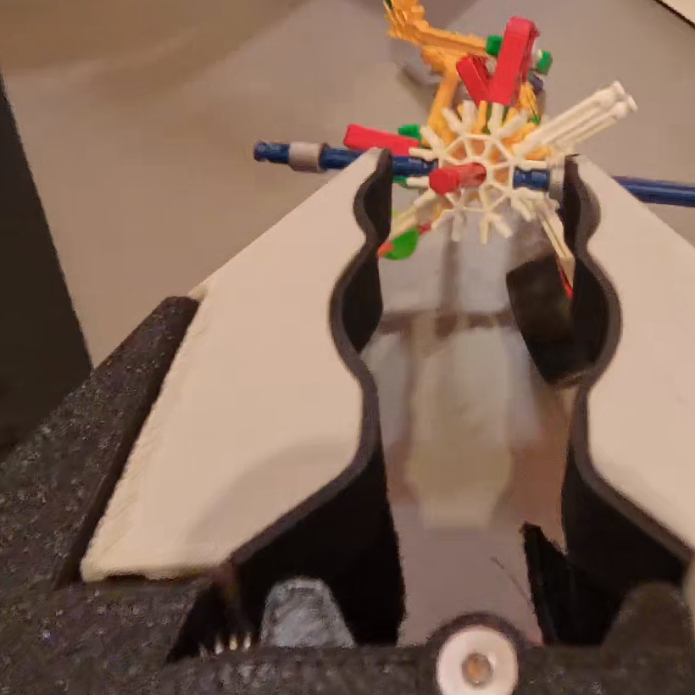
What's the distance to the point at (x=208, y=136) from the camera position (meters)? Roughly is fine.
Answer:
0.35 meters
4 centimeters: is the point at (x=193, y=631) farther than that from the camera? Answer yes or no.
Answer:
yes
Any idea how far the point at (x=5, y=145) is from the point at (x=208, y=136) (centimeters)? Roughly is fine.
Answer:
10 centimeters
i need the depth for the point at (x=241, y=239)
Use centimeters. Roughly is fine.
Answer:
31 centimeters
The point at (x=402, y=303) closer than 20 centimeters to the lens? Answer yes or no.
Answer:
no
